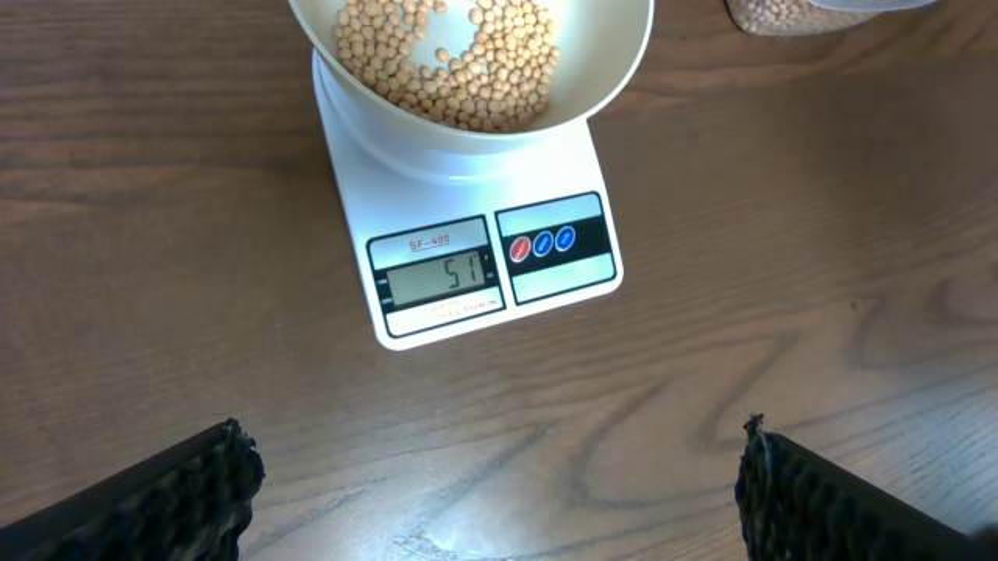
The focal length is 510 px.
how far from the white scale at (484, 232) are the gripper tips right now
No need to be exact.
=> ~20 centimeters
left/right distance from the fingertips to the bowl at (604, 25)
No need to be exact.
=> 5 centimeters to the right
10 centimeters forward along the gripper axis — would that still leave it short of the bowl at (604, 25)? True or false?
=> true
